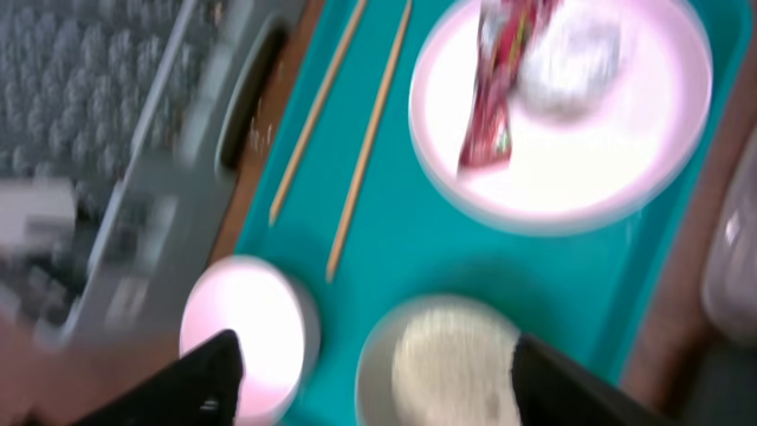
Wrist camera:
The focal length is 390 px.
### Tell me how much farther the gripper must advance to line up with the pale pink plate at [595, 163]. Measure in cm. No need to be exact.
around 17 centimetres

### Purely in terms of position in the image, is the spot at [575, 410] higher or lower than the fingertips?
lower

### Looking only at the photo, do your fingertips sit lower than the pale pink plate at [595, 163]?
yes

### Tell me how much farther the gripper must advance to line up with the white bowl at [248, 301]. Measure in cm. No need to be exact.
around 19 centimetres

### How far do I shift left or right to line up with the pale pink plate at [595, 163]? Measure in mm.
144 millimetres to the right

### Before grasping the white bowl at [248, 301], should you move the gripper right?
no

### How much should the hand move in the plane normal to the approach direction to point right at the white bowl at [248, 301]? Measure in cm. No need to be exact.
11 centimetres to the left; 13 centimetres down

